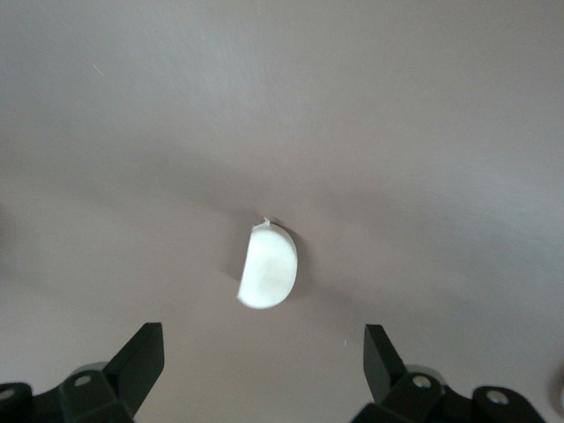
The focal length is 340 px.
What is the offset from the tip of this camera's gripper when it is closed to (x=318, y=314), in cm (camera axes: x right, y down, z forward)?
(4.0, 2.4, 13.3)

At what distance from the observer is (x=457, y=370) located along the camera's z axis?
0.294 m

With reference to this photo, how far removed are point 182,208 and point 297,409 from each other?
8.52 inches

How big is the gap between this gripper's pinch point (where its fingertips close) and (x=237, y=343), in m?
0.163

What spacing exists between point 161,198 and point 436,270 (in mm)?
236

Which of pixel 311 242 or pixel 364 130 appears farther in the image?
pixel 311 242

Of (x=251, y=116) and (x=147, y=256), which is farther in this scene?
(x=147, y=256)

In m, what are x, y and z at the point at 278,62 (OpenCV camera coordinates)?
(-0.004, -0.114, 0.254)

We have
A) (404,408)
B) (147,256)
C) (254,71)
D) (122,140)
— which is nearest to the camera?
(404,408)

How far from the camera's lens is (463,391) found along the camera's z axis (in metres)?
0.298

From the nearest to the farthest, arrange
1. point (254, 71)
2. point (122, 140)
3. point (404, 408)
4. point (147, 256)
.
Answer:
1. point (404, 408)
2. point (254, 71)
3. point (122, 140)
4. point (147, 256)

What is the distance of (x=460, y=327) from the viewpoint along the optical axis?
0.285 metres

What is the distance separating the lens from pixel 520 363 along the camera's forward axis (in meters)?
0.286

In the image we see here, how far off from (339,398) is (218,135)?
259 mm

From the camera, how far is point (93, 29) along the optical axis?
26.4 centimetres

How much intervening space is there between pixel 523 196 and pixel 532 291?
0.079 meters

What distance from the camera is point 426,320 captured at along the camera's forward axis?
0.287m

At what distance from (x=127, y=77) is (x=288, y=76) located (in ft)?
0.423

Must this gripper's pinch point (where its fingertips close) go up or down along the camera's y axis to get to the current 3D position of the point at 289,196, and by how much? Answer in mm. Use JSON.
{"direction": "up", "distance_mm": 77}

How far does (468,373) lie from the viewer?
29.3 centimetres

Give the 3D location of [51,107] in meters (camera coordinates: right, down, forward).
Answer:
(-0.195, -0.090, 0.282)

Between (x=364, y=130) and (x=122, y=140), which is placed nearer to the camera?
(x=364, y=130)

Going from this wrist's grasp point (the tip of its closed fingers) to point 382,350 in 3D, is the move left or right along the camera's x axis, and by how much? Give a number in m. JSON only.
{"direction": "right", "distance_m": 0.047}

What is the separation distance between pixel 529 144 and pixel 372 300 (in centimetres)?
16.7

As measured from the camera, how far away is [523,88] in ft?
0.785

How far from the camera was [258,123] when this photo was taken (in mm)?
266

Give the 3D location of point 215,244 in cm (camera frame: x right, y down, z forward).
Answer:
(-6.0, 2.5, 29.4)
